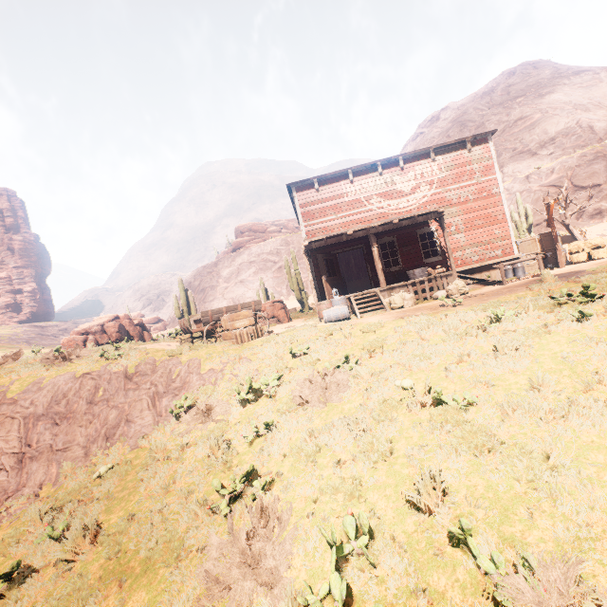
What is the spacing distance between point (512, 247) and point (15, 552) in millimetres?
19493

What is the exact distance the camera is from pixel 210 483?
540 cm

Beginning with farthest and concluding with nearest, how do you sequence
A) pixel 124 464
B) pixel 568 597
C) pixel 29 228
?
pixel 29 228 → pixel 124 464 → pixel 568 597

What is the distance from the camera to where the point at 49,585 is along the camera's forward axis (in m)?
4.35

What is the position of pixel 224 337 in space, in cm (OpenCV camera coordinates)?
(-301, 128, 1155)

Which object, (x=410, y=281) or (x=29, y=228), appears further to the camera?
(x=29, y=228)

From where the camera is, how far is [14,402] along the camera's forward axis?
8.36 m

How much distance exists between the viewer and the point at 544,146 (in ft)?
114

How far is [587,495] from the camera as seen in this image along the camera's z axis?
3117 mm

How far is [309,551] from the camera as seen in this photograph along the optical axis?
354 cm

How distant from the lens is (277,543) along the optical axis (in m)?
3.80

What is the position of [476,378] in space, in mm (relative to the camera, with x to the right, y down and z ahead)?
(3032, 1321, 5316)

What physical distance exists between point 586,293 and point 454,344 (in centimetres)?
375

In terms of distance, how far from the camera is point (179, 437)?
7.25 metres

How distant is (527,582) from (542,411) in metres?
2.51

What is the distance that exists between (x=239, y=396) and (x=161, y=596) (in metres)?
3.85

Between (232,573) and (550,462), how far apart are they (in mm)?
3869

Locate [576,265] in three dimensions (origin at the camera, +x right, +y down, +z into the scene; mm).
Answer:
(12445, -1753, 13852)

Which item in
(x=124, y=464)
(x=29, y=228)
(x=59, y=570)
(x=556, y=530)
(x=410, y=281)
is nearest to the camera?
(x=556, y=530)

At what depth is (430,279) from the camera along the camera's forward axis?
44.8 ft

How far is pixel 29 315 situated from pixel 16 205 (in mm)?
22209

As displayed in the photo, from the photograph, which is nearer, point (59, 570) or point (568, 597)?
point (568, 597)
